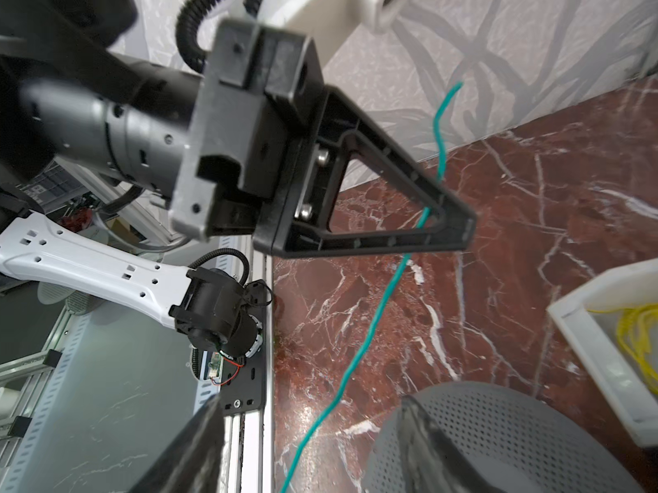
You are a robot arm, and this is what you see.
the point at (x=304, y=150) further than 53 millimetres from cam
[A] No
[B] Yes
B
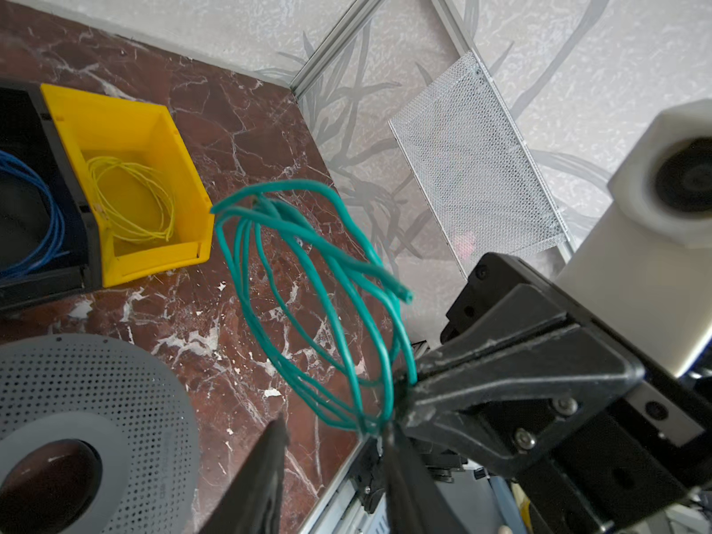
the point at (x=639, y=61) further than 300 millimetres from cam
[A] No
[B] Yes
B
